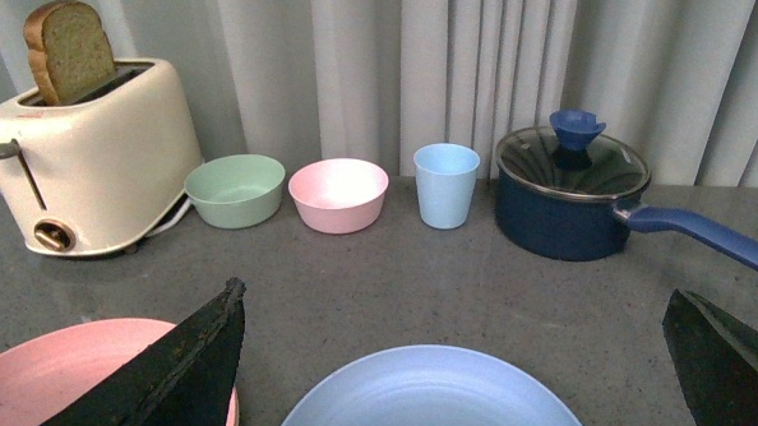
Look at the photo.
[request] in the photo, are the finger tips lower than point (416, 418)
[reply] no
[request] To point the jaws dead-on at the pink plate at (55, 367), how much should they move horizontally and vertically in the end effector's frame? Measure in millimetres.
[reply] 288 millimetres left and 252 millimetres down
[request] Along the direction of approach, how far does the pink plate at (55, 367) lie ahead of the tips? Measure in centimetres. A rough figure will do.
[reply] 20 centimetres
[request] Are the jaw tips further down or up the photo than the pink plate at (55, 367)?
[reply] up
